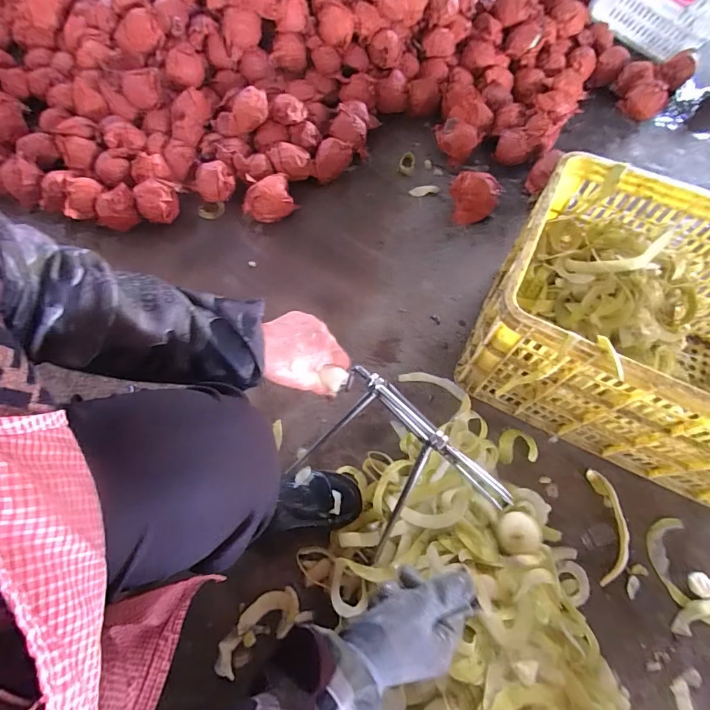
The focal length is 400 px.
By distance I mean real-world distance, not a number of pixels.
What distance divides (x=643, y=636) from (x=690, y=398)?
404 millimetres

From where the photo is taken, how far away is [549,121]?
984 mm

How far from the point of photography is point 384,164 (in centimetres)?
99.1

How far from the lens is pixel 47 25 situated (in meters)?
1.06

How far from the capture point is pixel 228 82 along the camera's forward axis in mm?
1026

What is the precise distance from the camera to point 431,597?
36.8cm

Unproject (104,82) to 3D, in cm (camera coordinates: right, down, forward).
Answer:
(-63.0, -68.7, 100.4)

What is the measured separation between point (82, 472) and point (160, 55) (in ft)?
3.90

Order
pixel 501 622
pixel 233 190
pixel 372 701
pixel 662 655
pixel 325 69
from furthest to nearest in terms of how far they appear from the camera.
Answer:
pixel 325 69 → pixel 233 190 → pixel 662 655 → pixel 501 622 → pixel 372 701

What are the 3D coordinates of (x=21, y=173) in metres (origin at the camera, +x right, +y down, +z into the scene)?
(-0.737, -0.400, 0.880)

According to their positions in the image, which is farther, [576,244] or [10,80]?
[10,80]

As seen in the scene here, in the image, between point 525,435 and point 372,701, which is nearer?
point 372,701

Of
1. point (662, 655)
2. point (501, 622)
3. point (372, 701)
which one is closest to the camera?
point (372, 701)

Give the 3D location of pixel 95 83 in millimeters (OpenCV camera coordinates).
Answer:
(-657, -687, 1008)

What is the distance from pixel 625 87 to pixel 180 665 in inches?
65.65

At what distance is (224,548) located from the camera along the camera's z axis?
1.029ft

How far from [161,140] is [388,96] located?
23.50 inches

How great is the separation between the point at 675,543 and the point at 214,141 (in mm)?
1247

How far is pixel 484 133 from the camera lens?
1.00 m

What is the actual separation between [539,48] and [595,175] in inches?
26.88

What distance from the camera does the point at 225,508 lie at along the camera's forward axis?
0.918ft

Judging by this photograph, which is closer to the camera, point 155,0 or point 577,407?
point 577,407

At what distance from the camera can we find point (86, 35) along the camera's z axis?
40.92 inches
